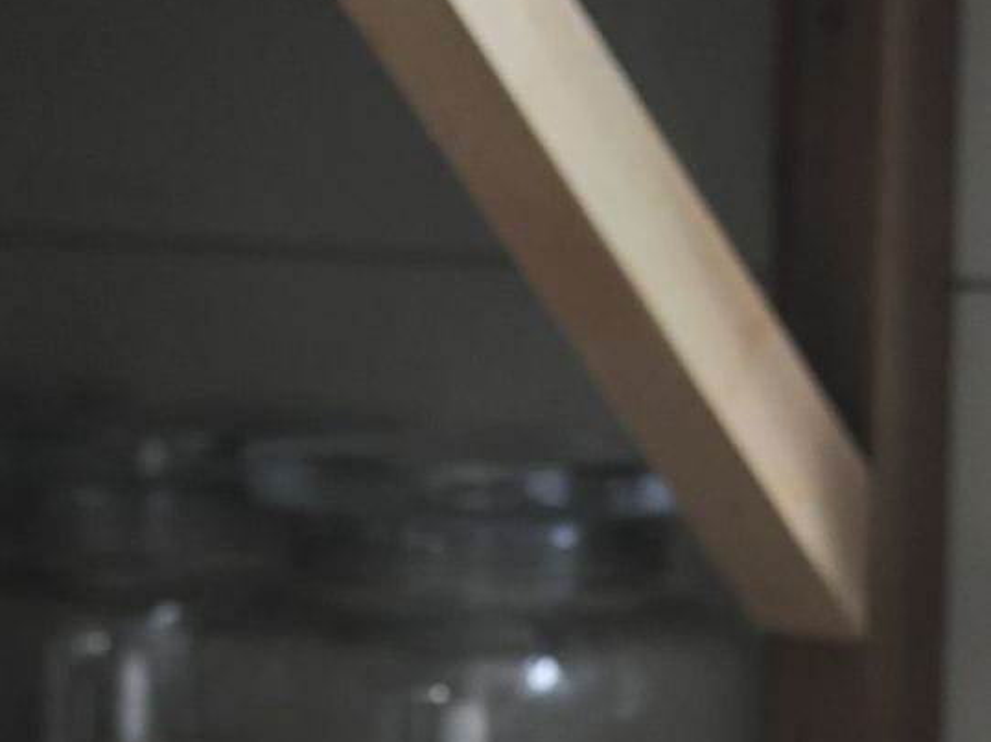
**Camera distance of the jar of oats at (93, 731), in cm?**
Relative to the camera, the jar of oats at (93, 731) sits at a depth of 128.9 cm.

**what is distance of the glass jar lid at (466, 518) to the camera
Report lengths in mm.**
The estimated depth of the glass jar lid at (466, 518) from the camera is 1211 mm.

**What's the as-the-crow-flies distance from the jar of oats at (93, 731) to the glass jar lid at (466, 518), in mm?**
The glass jar lid at (466, 518) lies at a distance from the jar of oats at (93, 731) of about 156 mm.

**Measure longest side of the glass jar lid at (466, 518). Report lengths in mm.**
Physically, the glass jar lid at (466, 518) is about 130 mm in length.

